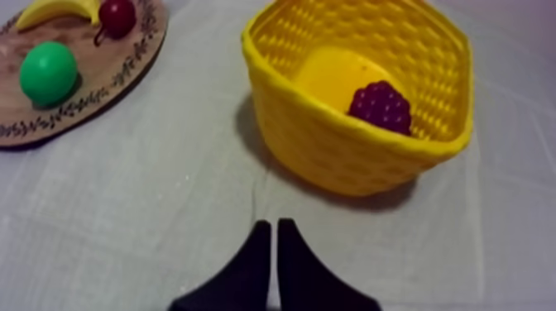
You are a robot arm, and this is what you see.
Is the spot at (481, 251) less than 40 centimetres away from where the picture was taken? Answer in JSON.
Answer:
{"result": true}
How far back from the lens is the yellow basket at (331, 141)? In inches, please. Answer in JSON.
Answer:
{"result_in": 7.7}
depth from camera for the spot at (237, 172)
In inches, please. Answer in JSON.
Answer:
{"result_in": 10.7}
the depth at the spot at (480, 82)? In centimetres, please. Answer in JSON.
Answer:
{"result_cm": 41.1}
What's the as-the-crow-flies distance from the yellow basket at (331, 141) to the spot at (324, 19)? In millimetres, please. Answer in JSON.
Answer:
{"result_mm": 205}
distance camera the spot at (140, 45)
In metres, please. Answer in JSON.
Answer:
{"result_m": 0.324}
